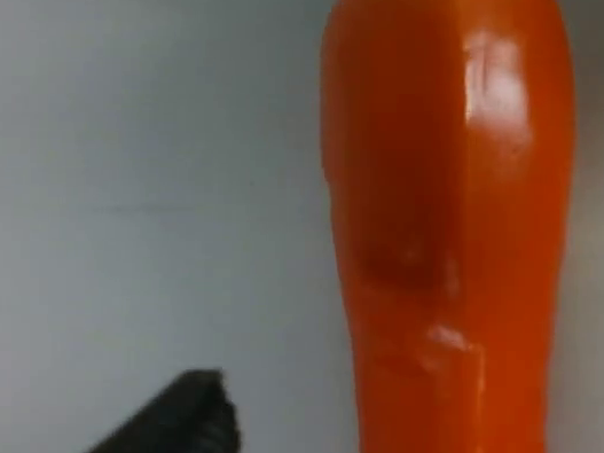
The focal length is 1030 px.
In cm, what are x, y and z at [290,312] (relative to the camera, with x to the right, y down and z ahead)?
(-0.2, 1.6, 19.8)

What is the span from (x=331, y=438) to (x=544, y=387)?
0.146 ft

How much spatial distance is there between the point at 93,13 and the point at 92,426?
0.264 feet

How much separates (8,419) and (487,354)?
10.0cm

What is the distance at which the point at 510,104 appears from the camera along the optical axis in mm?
154

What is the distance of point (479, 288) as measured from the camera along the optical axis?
0.517ft

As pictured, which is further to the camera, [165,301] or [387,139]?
[165,301]

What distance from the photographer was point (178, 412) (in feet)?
0.35

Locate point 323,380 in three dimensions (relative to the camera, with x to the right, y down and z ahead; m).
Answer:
(0.004, 0.029, 0.196)

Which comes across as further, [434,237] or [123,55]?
[123,55]

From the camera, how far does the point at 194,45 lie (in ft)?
0.68

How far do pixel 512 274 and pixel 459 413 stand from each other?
23 millimetres

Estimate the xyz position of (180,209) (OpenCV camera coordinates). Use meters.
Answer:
(-0.023, -0.003, 0.206)

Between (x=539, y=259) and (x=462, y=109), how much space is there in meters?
0.03

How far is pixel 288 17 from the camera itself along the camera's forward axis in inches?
8.01

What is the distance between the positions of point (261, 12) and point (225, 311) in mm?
59

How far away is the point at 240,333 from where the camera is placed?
0.658ft

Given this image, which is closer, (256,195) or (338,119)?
(338,119)

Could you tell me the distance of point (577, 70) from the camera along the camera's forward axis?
0.617 feet

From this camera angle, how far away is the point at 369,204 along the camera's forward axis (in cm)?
16.5

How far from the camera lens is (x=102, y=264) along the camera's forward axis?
8.21 inches
